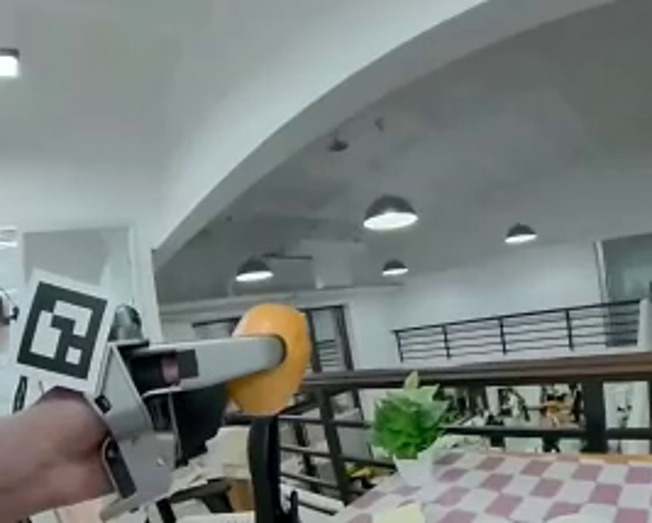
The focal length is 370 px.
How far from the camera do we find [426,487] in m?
0.78

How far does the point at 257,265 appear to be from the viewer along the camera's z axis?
5874mm

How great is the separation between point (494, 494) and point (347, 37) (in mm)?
1742

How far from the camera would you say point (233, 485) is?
1459 mm

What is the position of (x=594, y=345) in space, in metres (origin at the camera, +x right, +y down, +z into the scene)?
(4.506, 1.306, 5.076)

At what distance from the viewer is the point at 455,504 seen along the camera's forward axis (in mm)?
659

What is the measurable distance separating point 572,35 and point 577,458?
358.6cm

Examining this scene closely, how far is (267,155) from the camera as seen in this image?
2.17 metres

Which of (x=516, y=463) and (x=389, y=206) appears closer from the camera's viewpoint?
(x=516, y=463)

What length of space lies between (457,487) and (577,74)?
4.15m

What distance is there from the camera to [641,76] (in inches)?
114.74

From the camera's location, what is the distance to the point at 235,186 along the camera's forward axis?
99.39 inches

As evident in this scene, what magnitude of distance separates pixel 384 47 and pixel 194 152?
1849 mm

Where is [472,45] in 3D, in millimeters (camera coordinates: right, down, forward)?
(446, -815, 1264)

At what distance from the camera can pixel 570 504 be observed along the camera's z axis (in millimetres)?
497

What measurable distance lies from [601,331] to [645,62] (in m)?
4.40

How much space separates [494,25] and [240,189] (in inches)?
70.39

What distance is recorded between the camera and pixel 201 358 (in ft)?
0.89

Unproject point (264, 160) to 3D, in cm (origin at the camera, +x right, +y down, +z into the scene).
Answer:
(-34.4, -54.6, 221.9)
